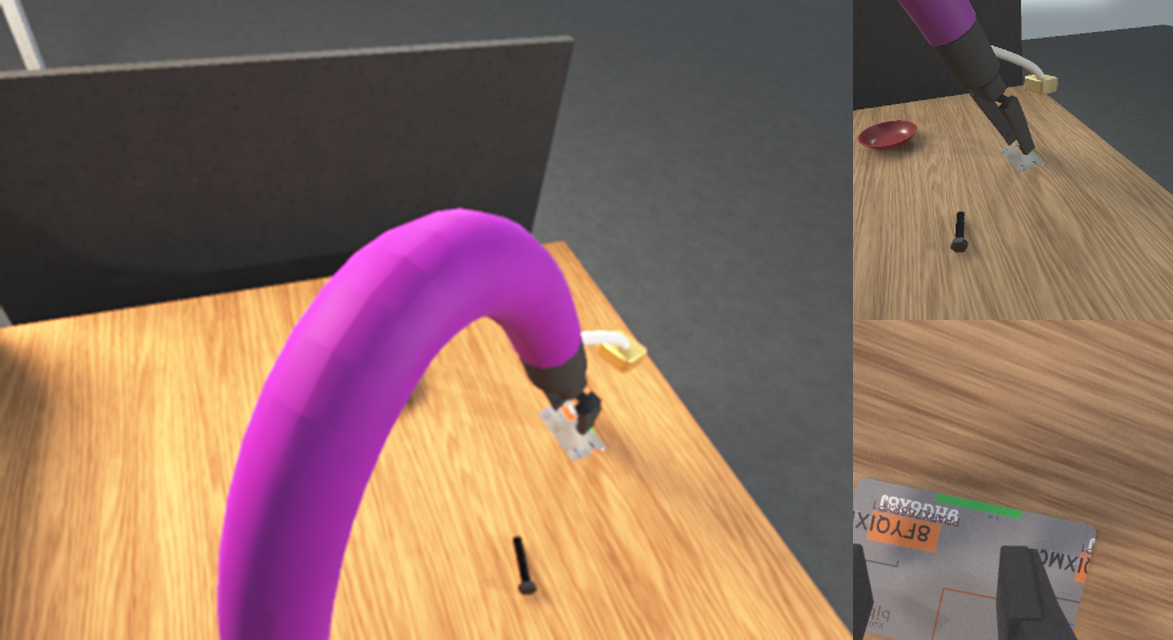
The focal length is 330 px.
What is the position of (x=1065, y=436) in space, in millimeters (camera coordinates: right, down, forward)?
(18, -15, 116)

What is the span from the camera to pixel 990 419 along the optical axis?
0.11 metres

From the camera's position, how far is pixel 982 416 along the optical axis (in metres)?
0.11

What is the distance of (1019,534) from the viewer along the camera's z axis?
0.384 ft

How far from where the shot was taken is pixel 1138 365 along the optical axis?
0.12 meters

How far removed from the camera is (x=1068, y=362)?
113mm

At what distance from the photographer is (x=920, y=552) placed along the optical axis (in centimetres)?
11.3

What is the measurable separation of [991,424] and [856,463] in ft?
0.16

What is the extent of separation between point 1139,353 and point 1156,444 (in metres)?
0.03

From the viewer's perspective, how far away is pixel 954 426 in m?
0.11

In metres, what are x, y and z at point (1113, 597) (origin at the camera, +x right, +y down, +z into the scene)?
(0.036, 0.043, 0.126)

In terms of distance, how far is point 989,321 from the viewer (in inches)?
4.23

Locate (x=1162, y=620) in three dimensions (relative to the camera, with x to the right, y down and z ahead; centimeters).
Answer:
(5.5, 5.2, 13.0)

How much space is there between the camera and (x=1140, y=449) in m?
0.12
